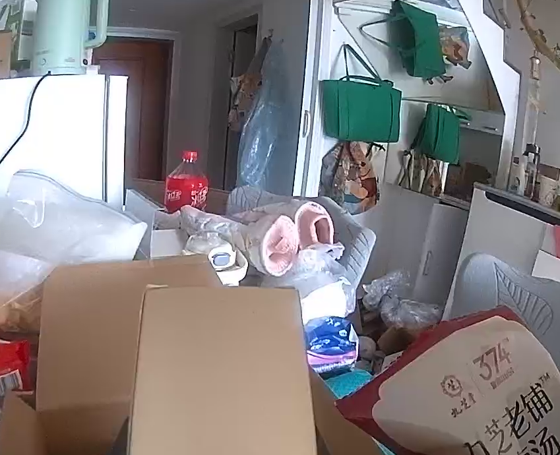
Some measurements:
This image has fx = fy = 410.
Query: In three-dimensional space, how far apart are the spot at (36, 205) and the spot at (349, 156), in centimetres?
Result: 186.5 centimetres
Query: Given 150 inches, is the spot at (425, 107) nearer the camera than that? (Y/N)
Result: Y
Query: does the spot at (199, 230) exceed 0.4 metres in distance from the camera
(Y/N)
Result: Y
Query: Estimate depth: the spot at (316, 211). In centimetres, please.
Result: 67.0 centimetres
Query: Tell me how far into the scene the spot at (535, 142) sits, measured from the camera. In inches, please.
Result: 69.3 inches
